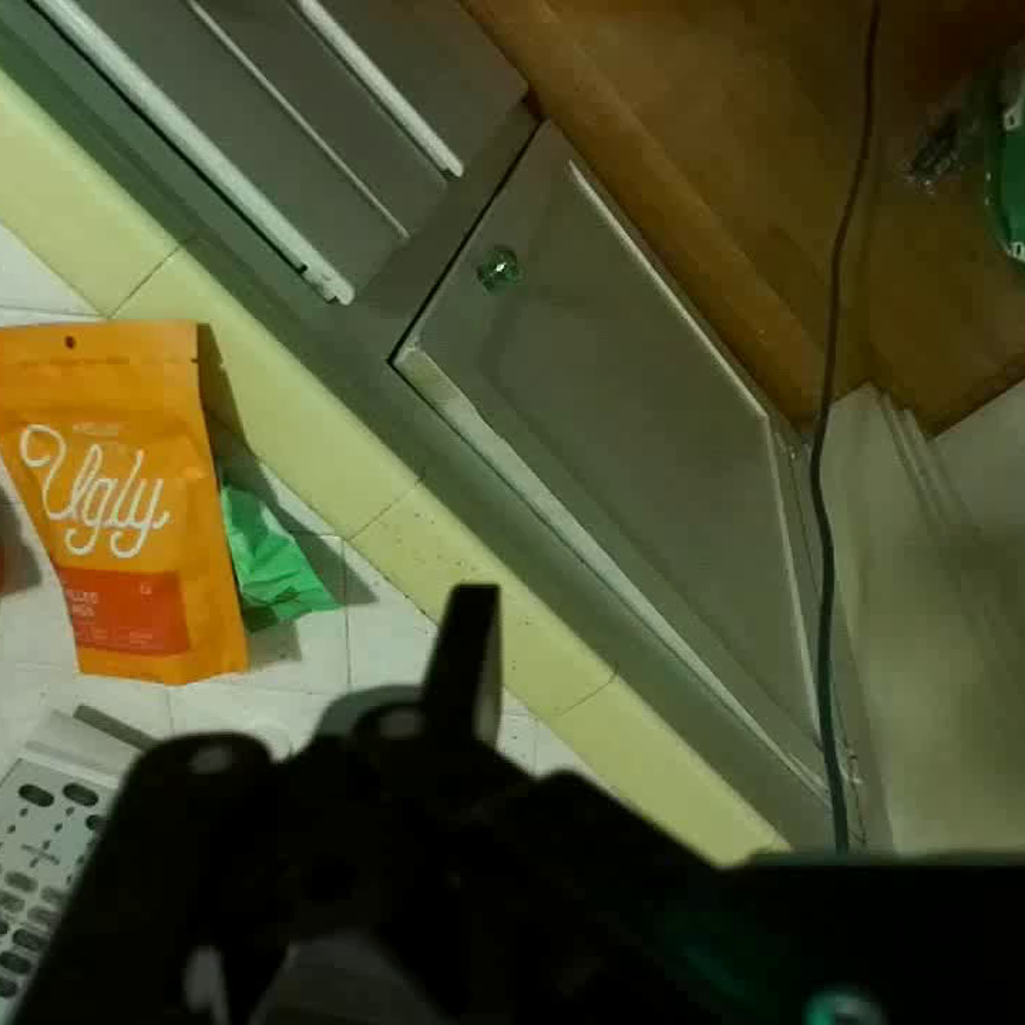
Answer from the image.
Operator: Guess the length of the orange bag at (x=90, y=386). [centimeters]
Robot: 17.6 centimeters.
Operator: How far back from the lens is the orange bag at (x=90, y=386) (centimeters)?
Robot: 49.2 centimeters.
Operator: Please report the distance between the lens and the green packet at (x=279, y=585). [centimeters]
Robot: 51.3 centimeters.
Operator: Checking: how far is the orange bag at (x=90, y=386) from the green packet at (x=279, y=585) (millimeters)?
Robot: 128 millimeters.
